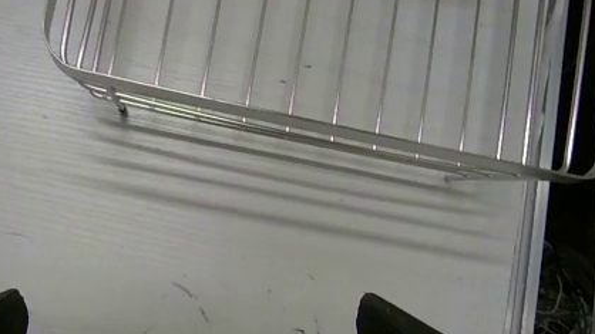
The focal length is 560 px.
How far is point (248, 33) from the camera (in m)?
0.389
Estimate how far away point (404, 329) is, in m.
0.115
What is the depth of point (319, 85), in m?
0.392
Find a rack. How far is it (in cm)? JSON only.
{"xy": [375, 24], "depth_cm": 39.9}
